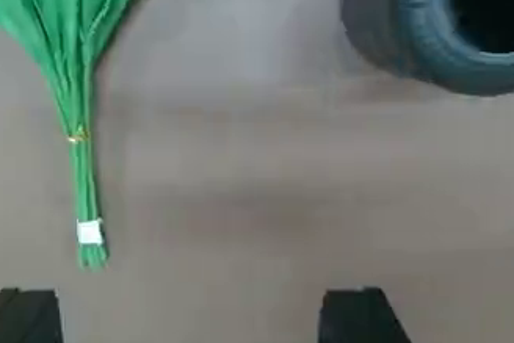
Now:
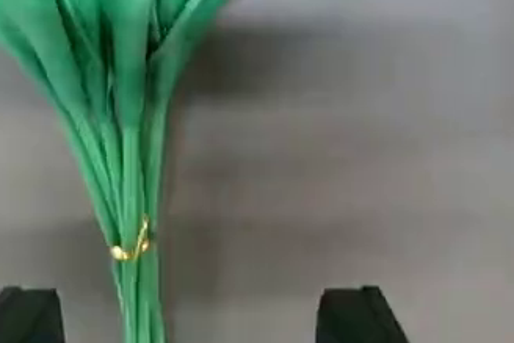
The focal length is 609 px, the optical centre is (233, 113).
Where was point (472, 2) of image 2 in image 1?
[240, 25]
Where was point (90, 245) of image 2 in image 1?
[61, 144]
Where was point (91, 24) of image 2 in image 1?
[55, 34]
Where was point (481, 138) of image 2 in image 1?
[250, 92]
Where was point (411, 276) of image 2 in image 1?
[220, 163]
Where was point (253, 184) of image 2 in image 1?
[139, 113]
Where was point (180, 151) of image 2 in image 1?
[104, 97]
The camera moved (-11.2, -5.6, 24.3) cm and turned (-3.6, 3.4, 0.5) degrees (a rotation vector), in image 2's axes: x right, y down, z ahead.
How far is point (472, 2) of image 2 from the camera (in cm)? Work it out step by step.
Same point in image 1: (240, 25)
Lens distortion: small
Corrected for the turn = (240, 25) rotated by (3.6, -3.4, -0.5) degrees = (203, -15)
Shift in x = 203 − 472 = -269 px
Pixels from centre = 203 − 233 = -30 px
Depth = (focal length × move right − pixels from centre × move ahead) / shift = (609 × (-11.2) − (-30) × 24.3) / (-269) = (-6820.8 − (-729)) / (-269) = -6091.8 / (-269) = 22.6 cm
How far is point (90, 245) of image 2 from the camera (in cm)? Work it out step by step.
Same point in image 1: (61, 144)
Lens distortion: small
Corrected for the turn = (61, 144) rotated by (3.6, -3.4, -0.5) degrees = (22, 108)
Shift in y = 108 − 245 = -137 px
Pixels from centre = 108 − 113 = -5 px
Depth = (focal length × move down − pixels from centre × move ahead) / shift = (609 × (-5.6) − (-5) × 24.3) / (-137) = (-3410.4 − (-121.5)) / (-137) = -3288.9 / (-137) = 24.0 cm
